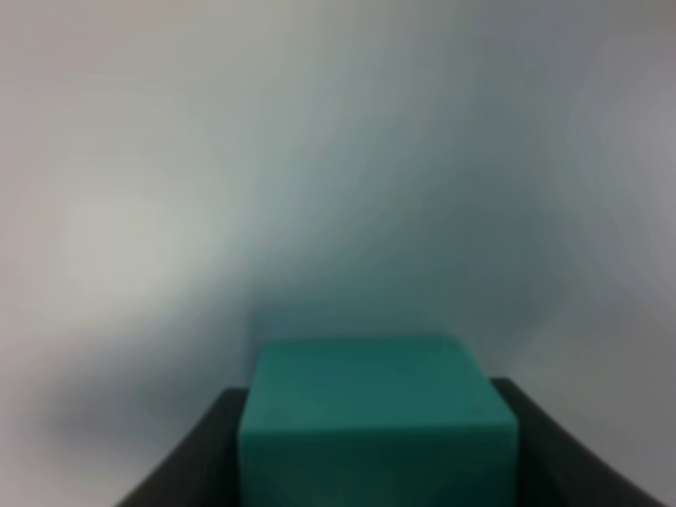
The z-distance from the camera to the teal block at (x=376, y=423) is 10.7 centimeters.
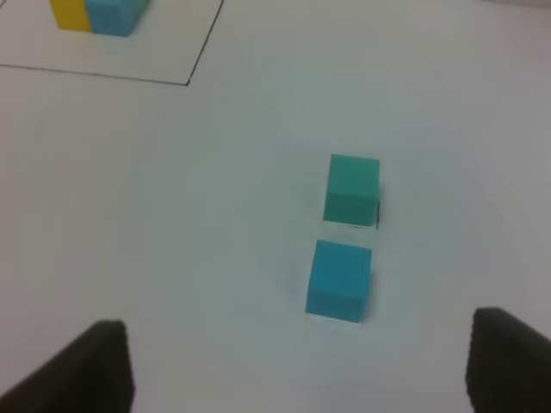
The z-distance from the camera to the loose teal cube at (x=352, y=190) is 40.9 centimeters.
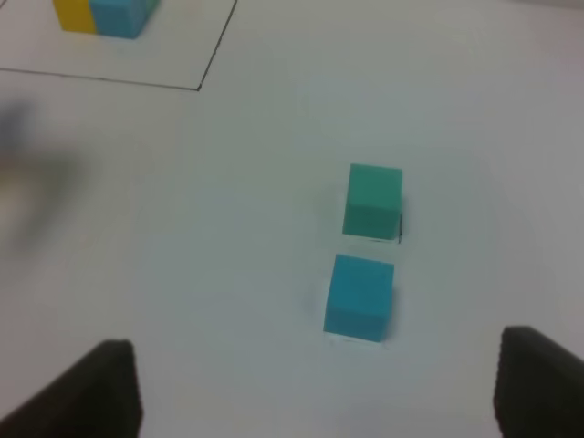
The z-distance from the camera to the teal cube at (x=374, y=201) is 40.9 centimeters.
